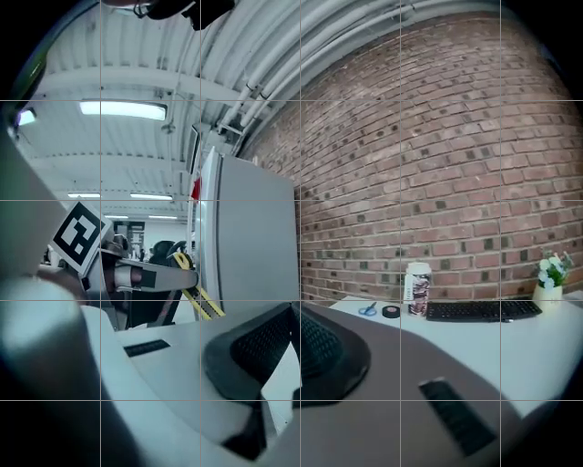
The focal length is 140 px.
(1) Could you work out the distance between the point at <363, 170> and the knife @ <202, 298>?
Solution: My estimate is 779 millimetres.
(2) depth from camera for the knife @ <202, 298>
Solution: The camera is 175 millimetres from the knife @ <202, 298>.
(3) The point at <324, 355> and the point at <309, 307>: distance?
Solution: The distance is about 37 millimetres.
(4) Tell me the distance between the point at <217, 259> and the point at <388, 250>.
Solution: Somewhere around 735 millimetres.
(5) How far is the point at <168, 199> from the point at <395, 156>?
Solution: approx 4941 millimetres
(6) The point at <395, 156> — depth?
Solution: The point at <395, 156> sits about 489 millimetres away.
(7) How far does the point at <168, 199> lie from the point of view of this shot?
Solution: I'd estimate 3188 millimetres.
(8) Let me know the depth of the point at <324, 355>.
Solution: I'd estimate 63 millimetres.
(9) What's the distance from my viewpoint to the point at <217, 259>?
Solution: 531 millimetres, roughly.
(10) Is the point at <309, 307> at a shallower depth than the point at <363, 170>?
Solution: yes
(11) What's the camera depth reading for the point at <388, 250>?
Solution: It's 529 millimetres away.
